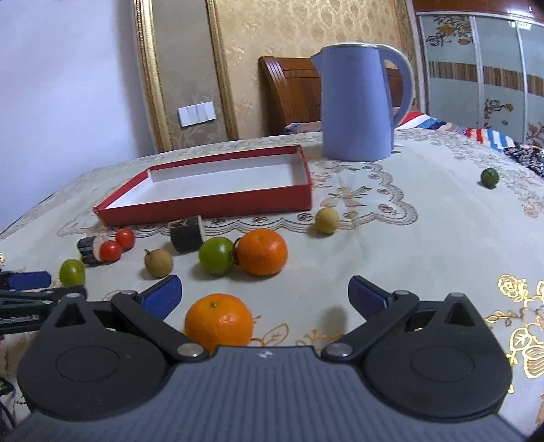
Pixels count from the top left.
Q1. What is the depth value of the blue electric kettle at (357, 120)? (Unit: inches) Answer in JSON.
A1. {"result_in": 17.0}

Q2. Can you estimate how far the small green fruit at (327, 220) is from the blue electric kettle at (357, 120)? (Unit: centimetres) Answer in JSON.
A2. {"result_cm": 27.9}

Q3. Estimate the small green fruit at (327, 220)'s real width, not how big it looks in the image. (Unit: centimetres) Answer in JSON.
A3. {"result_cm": 2.5}

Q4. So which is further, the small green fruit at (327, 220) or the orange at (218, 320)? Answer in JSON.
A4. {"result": "small green fruit"}

